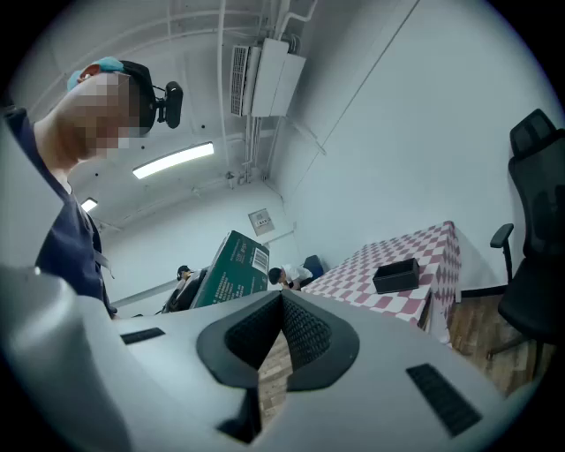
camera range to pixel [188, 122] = 1458 millimeters
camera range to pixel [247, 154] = 2387 millimeters
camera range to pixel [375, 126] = 898 millimeters
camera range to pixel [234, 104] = 1268 millimeters
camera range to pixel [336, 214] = 1785 millimeters
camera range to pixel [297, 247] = 3061 millimeters
